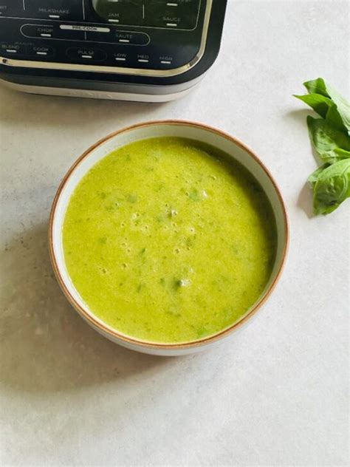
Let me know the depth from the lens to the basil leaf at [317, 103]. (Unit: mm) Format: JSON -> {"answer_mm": 735}
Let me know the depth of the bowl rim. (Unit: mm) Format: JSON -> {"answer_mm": 624}
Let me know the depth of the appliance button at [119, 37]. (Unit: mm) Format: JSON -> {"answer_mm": 676}
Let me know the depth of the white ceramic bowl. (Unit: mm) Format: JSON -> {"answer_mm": 675}
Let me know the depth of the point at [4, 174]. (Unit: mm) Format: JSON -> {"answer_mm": 717}
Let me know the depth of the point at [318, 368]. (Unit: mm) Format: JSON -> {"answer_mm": 694}
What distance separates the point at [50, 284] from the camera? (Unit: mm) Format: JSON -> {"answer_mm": 693}
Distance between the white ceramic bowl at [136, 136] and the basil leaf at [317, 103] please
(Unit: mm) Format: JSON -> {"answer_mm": 153}
